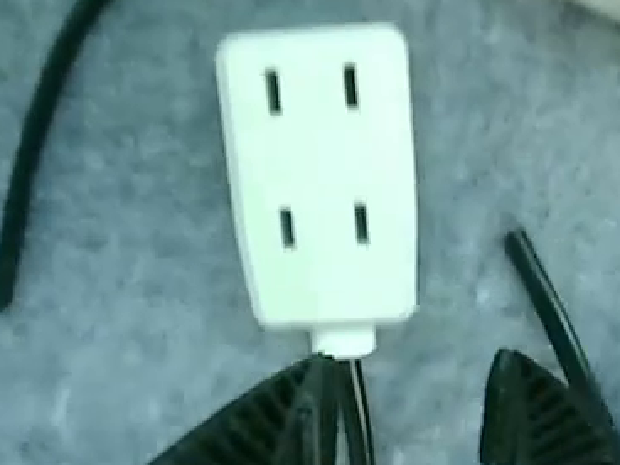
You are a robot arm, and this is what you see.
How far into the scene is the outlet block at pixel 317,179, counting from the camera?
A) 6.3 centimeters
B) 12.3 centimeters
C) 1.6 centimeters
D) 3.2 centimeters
B)
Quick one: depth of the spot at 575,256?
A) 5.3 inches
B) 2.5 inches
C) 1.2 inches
A)
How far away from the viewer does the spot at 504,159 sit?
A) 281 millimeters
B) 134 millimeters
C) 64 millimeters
B)
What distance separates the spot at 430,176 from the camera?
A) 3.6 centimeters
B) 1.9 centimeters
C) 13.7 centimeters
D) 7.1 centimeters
C)
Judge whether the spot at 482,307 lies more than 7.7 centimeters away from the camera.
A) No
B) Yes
B)
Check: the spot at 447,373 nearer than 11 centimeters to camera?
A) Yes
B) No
B)
